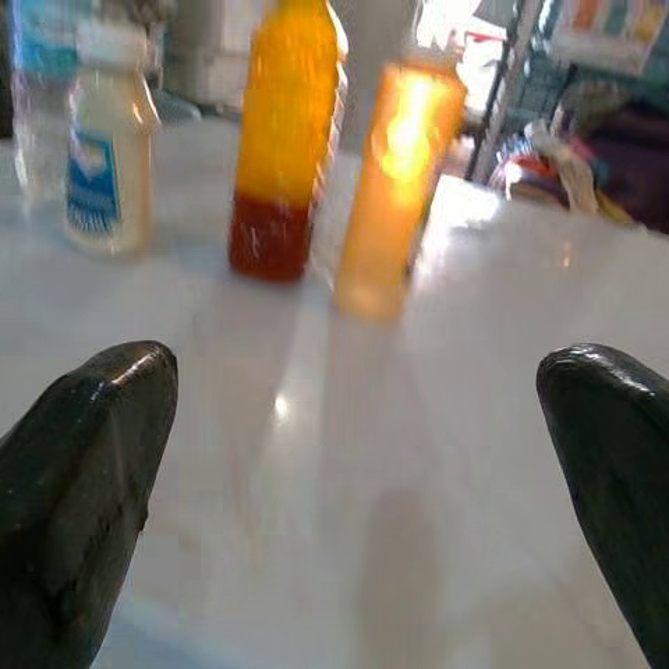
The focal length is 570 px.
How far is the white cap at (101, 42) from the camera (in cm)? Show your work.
Physical size ≈ 3.7 cm
Opposite edges: (77, 40), (148, 47)
Size in the image = √((148 - 77)² + (47 - 40)²) = 71 px
Distance from the camera = focal length · physical size / size in the image = 570 · 3.7 / 71 = 29.7 cm
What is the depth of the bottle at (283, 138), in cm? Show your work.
Physical size ≈ 5.5 cm
Opposite edges: (243, 133), (334, 145)
Size in the image = √((334 - 243)² + (145 - 133)²) = 92 px
Distance from the camera = focal length · physical size / size in the image = 570 · 5.5 / 92 = 34.1 cm
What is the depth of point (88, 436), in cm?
6.6
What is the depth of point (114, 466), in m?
0.073
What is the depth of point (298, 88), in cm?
32.0
